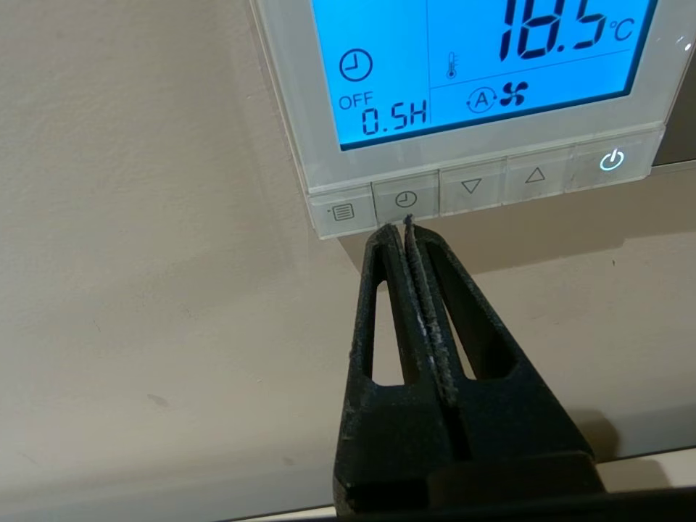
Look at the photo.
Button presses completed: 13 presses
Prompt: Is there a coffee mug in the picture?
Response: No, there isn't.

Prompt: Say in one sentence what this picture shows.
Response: A black gripper is held with its tips close to the buttons of a wall-mounted controller with a lit screen.

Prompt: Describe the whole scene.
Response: A pale control unit with a bright display is mounted on a beige wall, with a row of buttons along its bottom edge. A black two-fingered gripper reaches up from below, its fingers together near the buttons. Soft shadows fall across the wall.

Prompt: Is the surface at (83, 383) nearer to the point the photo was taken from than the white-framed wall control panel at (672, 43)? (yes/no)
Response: No

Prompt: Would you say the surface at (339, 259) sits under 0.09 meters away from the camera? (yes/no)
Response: No

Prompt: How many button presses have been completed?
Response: 13 presses have been completed.

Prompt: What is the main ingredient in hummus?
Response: Chickpeas.

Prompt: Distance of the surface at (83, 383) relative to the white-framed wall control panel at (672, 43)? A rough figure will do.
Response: Around 0.24 meters

